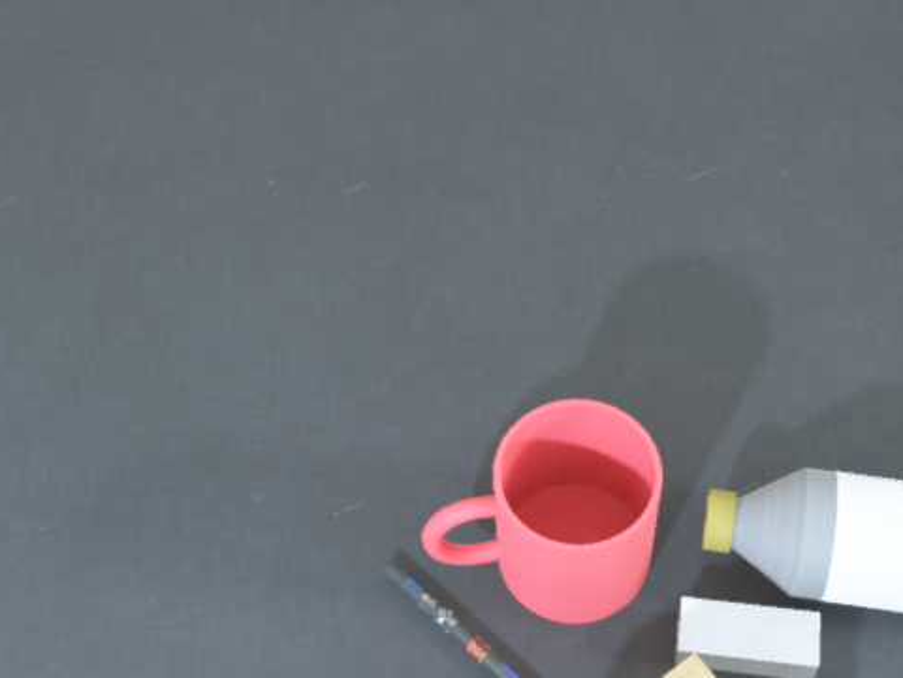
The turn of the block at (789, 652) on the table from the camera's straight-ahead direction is 77 degrees.
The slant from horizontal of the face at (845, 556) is 41 degrees.
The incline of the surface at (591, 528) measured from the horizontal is 0 degrees.
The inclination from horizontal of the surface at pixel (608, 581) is 90 degrees.
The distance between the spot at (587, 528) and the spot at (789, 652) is 12 centimetres.
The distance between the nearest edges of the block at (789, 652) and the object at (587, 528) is 2 centimetres.
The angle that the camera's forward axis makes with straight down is 31 degrees.
